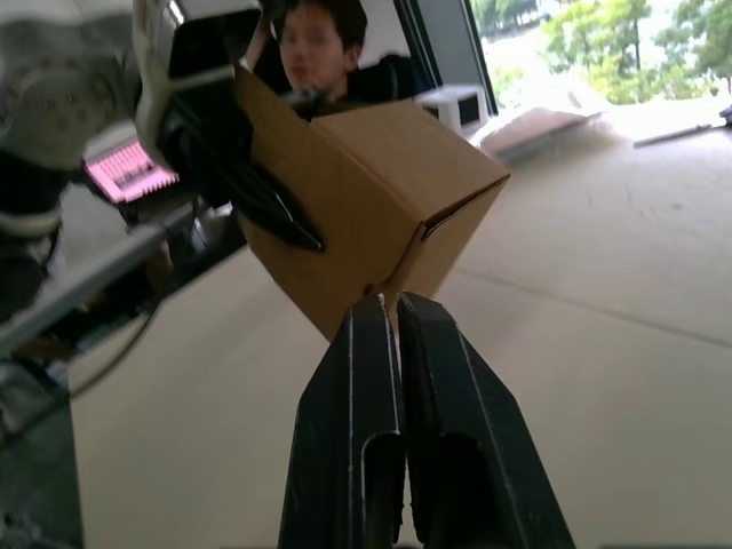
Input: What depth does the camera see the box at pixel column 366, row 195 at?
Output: It's 0.161 m away.
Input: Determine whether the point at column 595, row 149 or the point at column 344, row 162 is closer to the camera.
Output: The point at column 344, row 162, by the look of it.
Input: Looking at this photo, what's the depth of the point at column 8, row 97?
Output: 0.204 m or so.
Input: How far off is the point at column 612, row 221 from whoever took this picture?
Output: That's 0.363 m.
